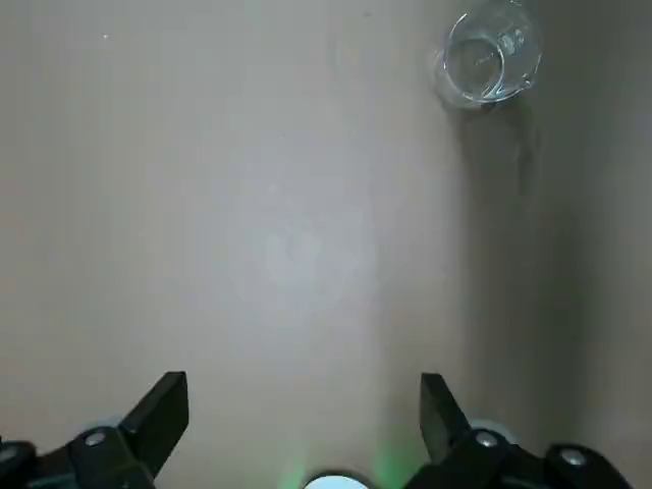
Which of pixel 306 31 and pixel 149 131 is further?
pixel 149 131

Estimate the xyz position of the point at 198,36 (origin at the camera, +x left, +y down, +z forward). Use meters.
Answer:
(0.174, -0.287, 0.525)

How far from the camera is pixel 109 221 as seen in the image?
616 millimetres

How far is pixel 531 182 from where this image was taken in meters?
0.529

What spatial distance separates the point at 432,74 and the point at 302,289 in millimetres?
352

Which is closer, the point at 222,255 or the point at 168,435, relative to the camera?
the point at 168,435

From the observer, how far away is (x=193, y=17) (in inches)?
20.47

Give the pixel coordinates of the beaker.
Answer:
(488, 62)

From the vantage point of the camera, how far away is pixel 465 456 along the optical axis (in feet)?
0.295

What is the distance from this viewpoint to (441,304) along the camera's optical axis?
0.590m

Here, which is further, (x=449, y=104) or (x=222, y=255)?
(x=222, y=255)

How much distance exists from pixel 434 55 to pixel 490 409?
0.534 m

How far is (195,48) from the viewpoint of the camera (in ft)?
1.740

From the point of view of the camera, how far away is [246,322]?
2.093 ft

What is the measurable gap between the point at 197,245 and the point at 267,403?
0.974ft

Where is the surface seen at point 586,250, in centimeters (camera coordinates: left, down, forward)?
(-35.9, 0.0, 54.5)

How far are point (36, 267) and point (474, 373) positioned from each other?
2.419ft

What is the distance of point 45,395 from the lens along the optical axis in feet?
2.403
